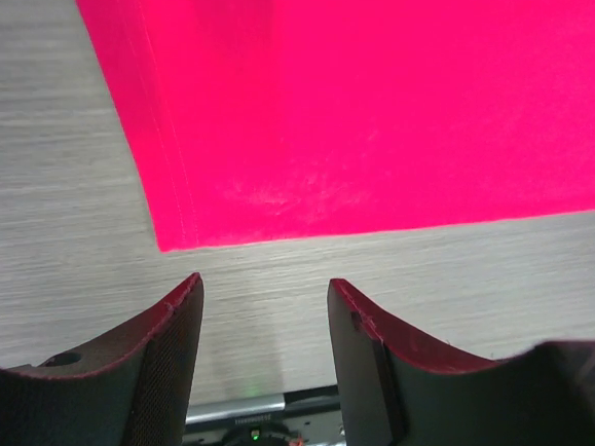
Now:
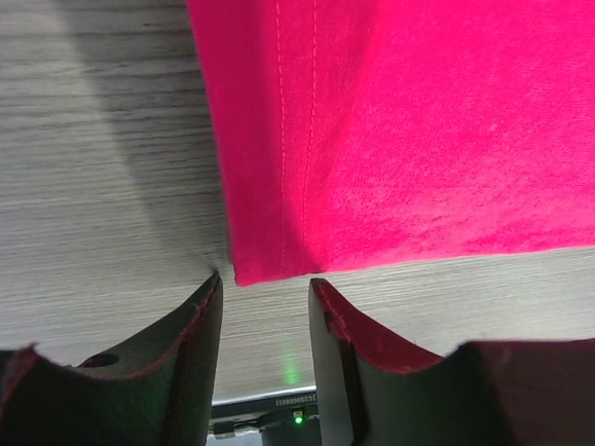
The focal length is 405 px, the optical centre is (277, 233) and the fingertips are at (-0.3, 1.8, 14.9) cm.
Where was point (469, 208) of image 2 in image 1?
[298, 197]
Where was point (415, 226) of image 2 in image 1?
[270, 211]
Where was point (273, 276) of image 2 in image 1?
[181, 245]
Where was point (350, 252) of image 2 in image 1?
[229, 231]
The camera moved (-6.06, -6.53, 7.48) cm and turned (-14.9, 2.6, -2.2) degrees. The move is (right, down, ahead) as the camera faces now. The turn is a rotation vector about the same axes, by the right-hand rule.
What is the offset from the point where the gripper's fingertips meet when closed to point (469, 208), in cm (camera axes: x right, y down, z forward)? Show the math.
In image 1: (298, 197)
Lens distortion: small
Without the rotation = (298, 197) rotated by (14.9, -2.6, 2.2) degrees = (284, 86)
Parallax in x = 284 - 469 = -185 px
Pixels from centre = 284 - 277 = 7 px
Depth = (focal length · move right - pixels from centre · move ahead) / parallax = (405 · (-6.06) - 7 · 7.48) / (-185) = (-2454.3 - 52.36) / (-185) = -2506.66 / (-185) = 13.5 cm
Right of the camera = (x - centre x) · depth / focal length = (469 - 277) · 13.5 / 405 = 6.4 cm
Down from the camera = (y - centre y) · depth / focal length = (208 - 233) · 13.5 / 405 = -0.8 cm
From the fingertips = (right, down, depth) - fingertips = (6.4, -0.8, 13.5) - (-0.3, 1.8, 14.9) = (6.7, -2.6, -1.4) cm
Would closing now pinch that exact spot? no
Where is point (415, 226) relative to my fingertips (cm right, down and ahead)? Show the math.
In image 1: (270, 211)
Lens distortion: small
Without the rotation = (270, 211) rotated by (14.9, -2.6, 2.2) degrees = (254, 101)
Parallax in x = 254 - 415 = -161 px
Pixels from centre = 254 - 277 = -23 px
Depth = (focal length · move right - pixels from centre · move ahead) / parallax = (405 · (-6.06) - (-23) · 7.48) / (-161) = (-2454.3 - (-172.04)) / (-161) = -2282.26 / (-161) = 14.2 cm
Right of the camera = (x - centre x) · depth / focal length = (415 - 277) · 14.2 / 405 = 4.8 cm
Down from the camera = (y - centre y) · depth / focal length = (226 - 233) · 14.2 / 405 = -0.2 cm
From the fingertips = (right, down, depth) - fingertips = (4.8, -0.2, 14.2) - (-0.3, 1.8, 14.9) = (5.1, -2.0, -0.7) cm
Would closing now pinch that exact spot? no
